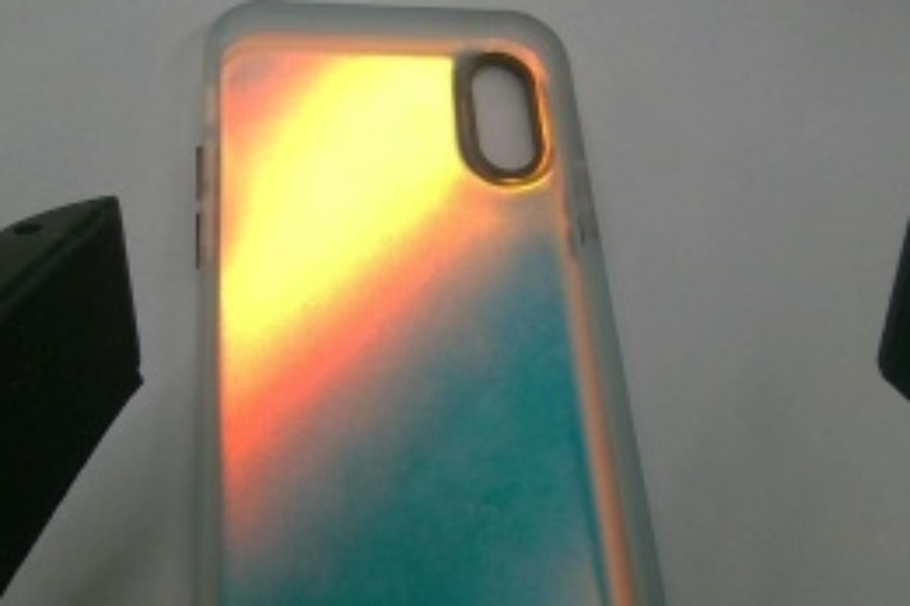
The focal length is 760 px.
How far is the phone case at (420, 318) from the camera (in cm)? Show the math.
True span ≈ 7.8 cm
Endpoints: (197, 318), (610, 318)
Span in the image = 610 - 197 = 413 px
Distance = focal length * true span / span in the image = 760 * 7.8 / 413 = 14.4 cm
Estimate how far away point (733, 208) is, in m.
0.167
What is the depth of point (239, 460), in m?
0.126
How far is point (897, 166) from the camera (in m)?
0.181
